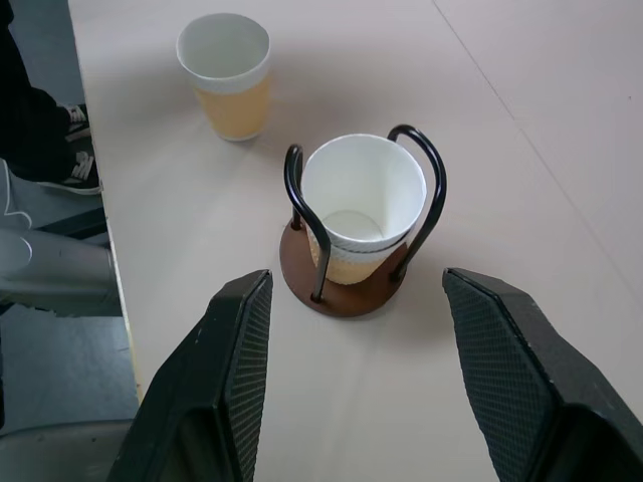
Q1. Tell me by how much the point at [145, 155] is farther from the camera than the point at [412, 197]. Answer in millimetres. Digits only.
A1. 104

Q2. The point at [349, 301] — depth, in millimetres? Digits only.
A2. 303

Q3. Report the depth value at the point at [71, 374]. Answer in millimetres. Digits only.
A3. 948

Q4. So how far is the point at [145, 155] from the point at [601, 222], in millimetres? Digits only.
A4. 420

Q5. What is the distance between the camera and the point at [398, 172], in millimetres? Digits only.
A5. 257

Q6. How far does the camera sit from the point at [601, 222], in millimetres? Digits only.
A6. 358

Q7. Can you tell how far the point at [119, 208] is from the camera, in millimetres? Digits only.
A7. 333

